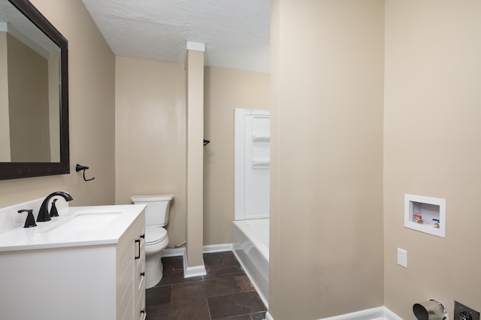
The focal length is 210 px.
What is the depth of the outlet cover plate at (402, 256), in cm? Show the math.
Edges: (402, 248), (402, 266)
True span: about 12.2 cm
Span in the image = 266 - 248 = 18 px
Depth = focal length * true span / span in the image = 210 * 12.2 / 18 = 142.3 cm
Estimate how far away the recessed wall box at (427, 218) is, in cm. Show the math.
Edges: (425, 196), (425, 233)
True span: about 23.0 cm
Span in the image = 233 - 196 = 37 px
Depth = focal length * true span / span in the image = 210 * 23.0 / 37 = 130.5 cm
